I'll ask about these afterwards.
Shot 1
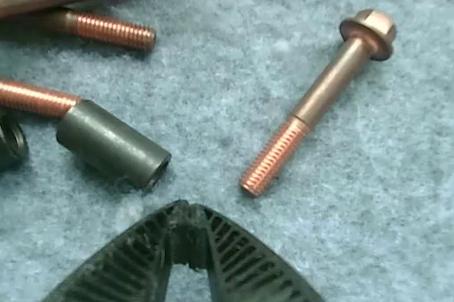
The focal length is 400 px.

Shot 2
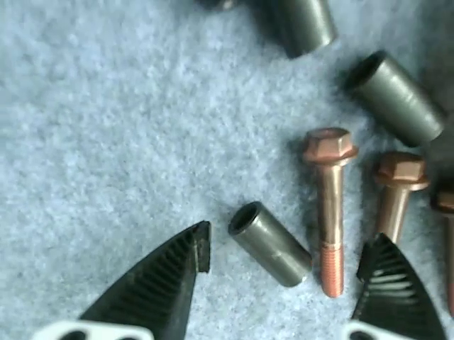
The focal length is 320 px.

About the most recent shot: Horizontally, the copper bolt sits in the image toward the right.
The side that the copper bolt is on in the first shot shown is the left.
